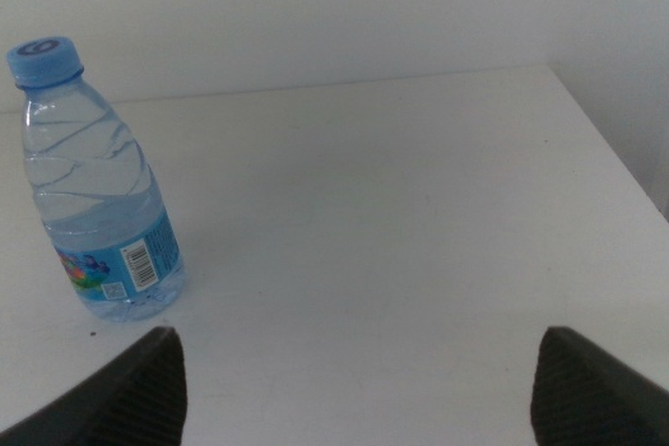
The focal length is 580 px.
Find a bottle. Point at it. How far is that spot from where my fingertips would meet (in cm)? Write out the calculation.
Where the fingertips would meet: pixel (361, 369), depth ≈ 11.9 cm
Bottle: pixel (97, 196), depth ≈ 30.5 cm
Forward = object depth − fingertip depth = 30.5 − 11.9 = 18.6 cm
Right of the fingertips ≈ -12.9 cm
Down from the fingertips ≈ -4.2 cm
Distance = √(forward² + right² + down²) = √(18.6² + (-12.9)² + (-4.2)²) = 23.0 cm
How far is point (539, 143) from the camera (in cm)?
48.2
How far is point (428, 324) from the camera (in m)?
0.329
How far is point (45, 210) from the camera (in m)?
0.309
